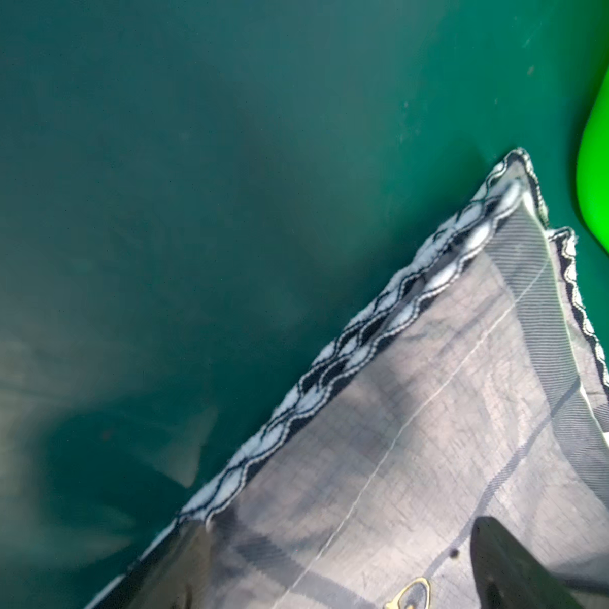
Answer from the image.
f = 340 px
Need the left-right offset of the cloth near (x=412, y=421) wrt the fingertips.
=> 0.024 m right
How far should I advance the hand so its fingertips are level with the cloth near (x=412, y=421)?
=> 0.025 m
